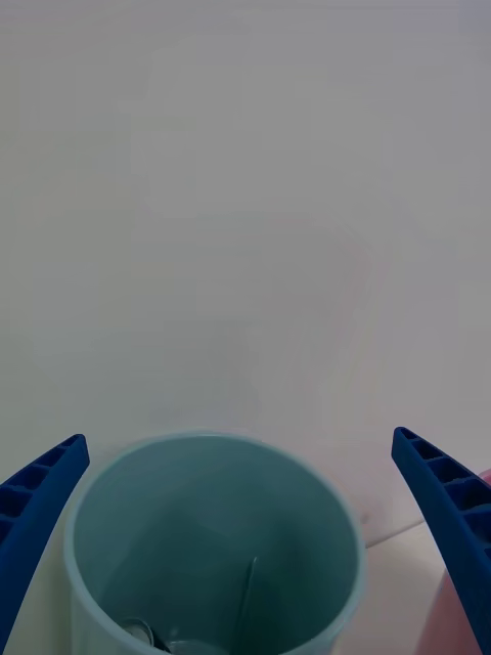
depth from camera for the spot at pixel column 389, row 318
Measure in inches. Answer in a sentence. The distance from the camera to the spot at pixel column 389, row 318 is 14.5 in.
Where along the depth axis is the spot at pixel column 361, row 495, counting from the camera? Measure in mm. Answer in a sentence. The spot at pixel column 361, row 495 is at a depth of 461 mm.
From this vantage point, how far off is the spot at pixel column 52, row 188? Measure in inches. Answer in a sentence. The camera is separated from the spot at pixel column 52, row 188 by 8.2 in.
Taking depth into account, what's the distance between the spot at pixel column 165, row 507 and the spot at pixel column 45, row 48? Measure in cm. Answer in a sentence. The real-world distance between the spot at pixel column 165, row 507 and the spot at pixel column 45, row 48 is approximately 28.9 cm.
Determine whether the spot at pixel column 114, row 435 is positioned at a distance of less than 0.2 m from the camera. No
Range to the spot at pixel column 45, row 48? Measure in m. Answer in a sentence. From where the picture was taken, the spot at pixel column 45, row 48 is about 0.188 m away.
